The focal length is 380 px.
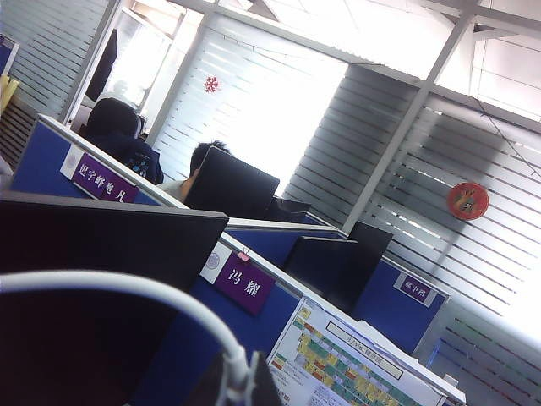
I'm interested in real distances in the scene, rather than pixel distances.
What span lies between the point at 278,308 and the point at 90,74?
7.950ft

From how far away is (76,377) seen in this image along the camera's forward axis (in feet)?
1.565

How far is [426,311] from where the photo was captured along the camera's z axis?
5.594ft

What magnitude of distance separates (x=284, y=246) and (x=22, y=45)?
8.730 ft

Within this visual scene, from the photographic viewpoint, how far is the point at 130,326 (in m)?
0.518

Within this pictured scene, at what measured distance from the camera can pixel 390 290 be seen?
1768 millimetres

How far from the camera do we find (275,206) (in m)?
1.559

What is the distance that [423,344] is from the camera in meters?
1.739

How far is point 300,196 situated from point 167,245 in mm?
1577

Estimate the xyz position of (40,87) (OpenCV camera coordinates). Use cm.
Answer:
(-162.8, -80.2, 265.0)

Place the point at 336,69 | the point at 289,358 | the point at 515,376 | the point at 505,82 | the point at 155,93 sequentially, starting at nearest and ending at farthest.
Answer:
the point at 289,358 → the point at 515,376 → the point at 336,69 → the point at 505,82 → the point at 155,93

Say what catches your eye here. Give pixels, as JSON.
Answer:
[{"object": "thin white Type-C charging cable", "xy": [170, 292]}]

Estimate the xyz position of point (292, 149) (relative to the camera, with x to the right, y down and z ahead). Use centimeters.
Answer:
(7.8, -29.9, 209.0)

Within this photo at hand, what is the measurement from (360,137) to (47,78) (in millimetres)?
2168

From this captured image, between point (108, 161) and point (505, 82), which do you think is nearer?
point (108, 161)

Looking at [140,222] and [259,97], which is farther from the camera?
[259,97]

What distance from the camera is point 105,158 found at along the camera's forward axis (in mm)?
942

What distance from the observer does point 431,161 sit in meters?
1.816
